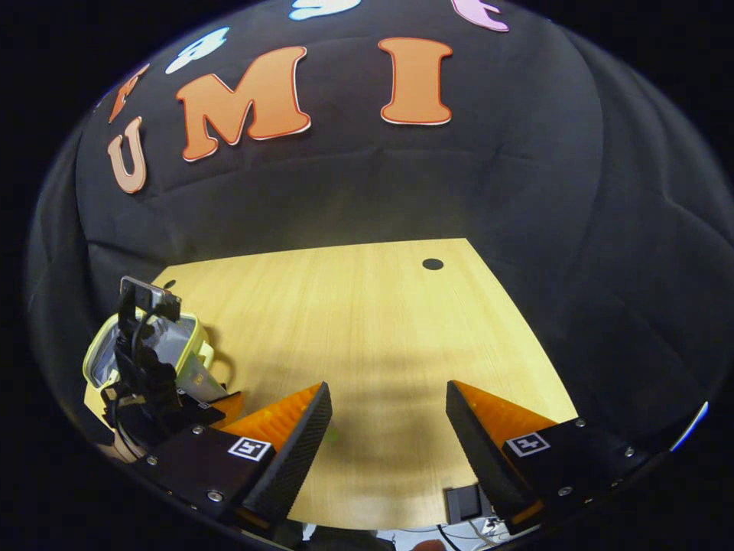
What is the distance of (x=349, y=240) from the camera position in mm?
704

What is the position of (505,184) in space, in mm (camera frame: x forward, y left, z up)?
(548, -367, 282)

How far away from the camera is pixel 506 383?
29.6 centimetres

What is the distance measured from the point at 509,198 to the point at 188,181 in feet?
2.979

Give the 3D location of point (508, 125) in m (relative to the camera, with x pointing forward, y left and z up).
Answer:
(0.422, -0.337, 0.425)

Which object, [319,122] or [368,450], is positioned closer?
[368,450]

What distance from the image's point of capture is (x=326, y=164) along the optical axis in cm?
53.0

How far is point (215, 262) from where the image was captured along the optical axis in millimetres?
724

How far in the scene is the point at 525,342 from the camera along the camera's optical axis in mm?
353

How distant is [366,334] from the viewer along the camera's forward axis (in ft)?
1.391

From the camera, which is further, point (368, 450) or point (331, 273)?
point (331, 273)

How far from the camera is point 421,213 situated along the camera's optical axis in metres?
0.637

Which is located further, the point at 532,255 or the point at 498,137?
the point at 532,255

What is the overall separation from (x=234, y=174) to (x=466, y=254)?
0.661 meters

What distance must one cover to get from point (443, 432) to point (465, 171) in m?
0.623

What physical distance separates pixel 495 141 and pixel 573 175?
21.8 cm

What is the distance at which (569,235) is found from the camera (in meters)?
0.462

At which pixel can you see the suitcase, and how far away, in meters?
(181,340), 0.418 meters
